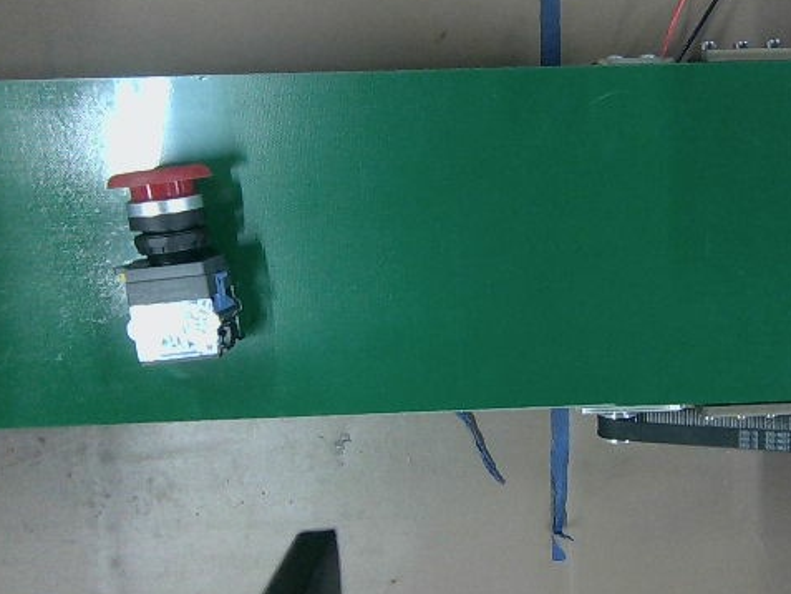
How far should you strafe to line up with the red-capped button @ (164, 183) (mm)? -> Left by 155 mm.
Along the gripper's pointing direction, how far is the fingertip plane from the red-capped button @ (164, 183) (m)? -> 0.165 m.
